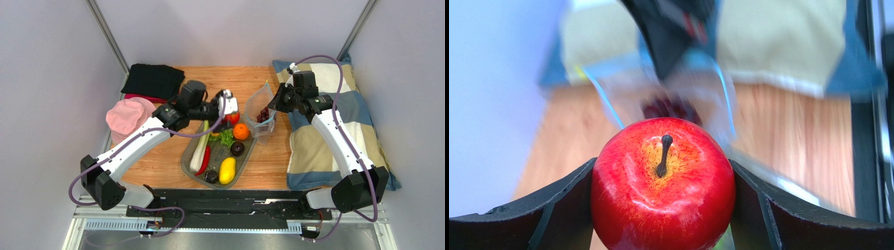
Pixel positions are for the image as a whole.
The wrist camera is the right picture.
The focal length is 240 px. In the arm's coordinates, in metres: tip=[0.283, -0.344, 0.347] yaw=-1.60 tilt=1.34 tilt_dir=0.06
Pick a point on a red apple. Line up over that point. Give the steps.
Red apple: at (663, 191)
Where the gripper would land: (664, 167)
Gap right in the image: about 0.013 m
Gap up in the image: about -0.024 m
Image right, in the arm's axes = (cos(yaw), sin(yaw)) = (cos(-1.60), sin(-1.60)) = (-0.029, -1.000)
Image up, in the arm's axes = (-sin(yaw), cos(yaw)) = (1.000, -0.029)
Move = gap right * image right + gap up * image up = 0.013 * (-0.029, -1.000) + (-0.024) * (1.000, -0.029) = (-0.024, -0.012) m
Target = tip + move = (0.283, -0.344) + (-0.024, -0.012) = (0.259, -0.356) m
Length of the move = sqrt((-0.024)^2 + (-0.012)^2) = 0.027 m
Lined up before the move (within 0.02 m)? 0.027 >= 0.02, so no
